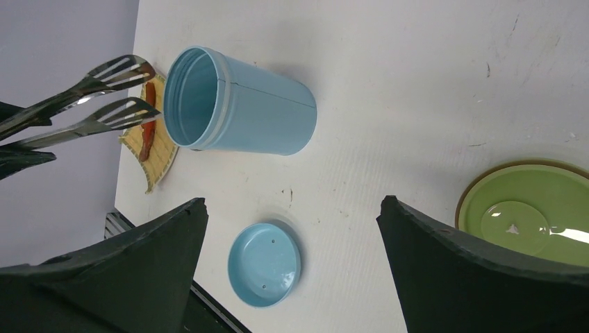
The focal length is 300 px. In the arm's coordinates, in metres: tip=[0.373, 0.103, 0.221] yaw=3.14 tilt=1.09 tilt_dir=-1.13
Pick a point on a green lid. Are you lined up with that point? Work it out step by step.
Green lid: at (522, 211)
Going straight down, the gripper lands at: (421, 193)
Error right in the picture ≈ 0.083 m
Error up in the picture ≈ -0.013 m
Picture right, in the arm's axes = (cos(yaw), sin(yaw)) = (cos(3.14), sin(3.14)) = (-1.000, 0.002)
Picture up, in the arm's axes = (-sin(yaw), cos(yaw)) = (-0.002, -1.000)
Move = error right * picture right + error up * picture up = 0.083 * (-1.000, 0.002) + (-0.013) * (-0.002, -1.000) = (-0.083, 0.013) m
Target = tip + move = (0.373, 0.103) + (-0.083, 0.013) = (0.290, 0.116) m
Distance to move = sqrt((-0.083)^2 + 0.013^2) = 0.084 m
Lined up (within 0.02 m)? 0.084 >= 0.02, so no
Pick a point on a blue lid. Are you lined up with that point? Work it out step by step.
Blue lid: at (264, 257)
Going straight down, the gripper lands at: (421, 193)
Error right in the picture ≈ -0.218 m
Error up in the picture ≈ -0.096 m
Picture right, in the arm's axes = (cos(yaw), sin(yaw)) = (cos(3.14), sin(3.14)) = (-1.000, 0.002)
Picture up, in the arm's axes = (-sin(yaw), cos(yaw)) = (-0.002, -1.000)
Move = error right * picture right + error up * picture up = -0.218 * (-1.000, 0.002) + (-0.096) * (-0.002, -1.000) = (0.218, 0.096) m
Target = tip + move = (0.373, 0.103) + (0.218, 0.096) = (0.591, 0.199) m
Distance to move = sqrt(0.218^2 + 0.096^2) = 0.238 m
Lined up (within 0.02 m)? 0.238 >= 0.02, so no
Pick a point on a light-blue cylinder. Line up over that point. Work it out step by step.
Light-blue cylinder: at (239, 109)
Going straight down, the gripper lands at: (421, 193)
Error right in the picture ≈ -0.130 m
Error up in the picture ≈ 0.083 m
Picture right, in the arm's axes = (cos(yaw), sin(yaw)) = (cos(3.14), sin(3.14)) = (-1.000, 0.002)
Picture up, in the arm's axes = (-sin(yaw), cos(yaw)) = (-0.002, -1.000)
Move = error right * picture right + error up * picture up = -0.130 * (-1.000, 0.002) + 0.083 * (-0.002, -1.000) = (0.130, -0.083) m
Target = tip + move = (0.373, 0.103) + (0.130, -0.083) = (0.503, 0.020) m
Distance to move = sqrt(0.130^2 + (-0.083)^2) = 0.154 m
Lined up before moving (within 0.02 m)? 0.154 >= 0.02, so no
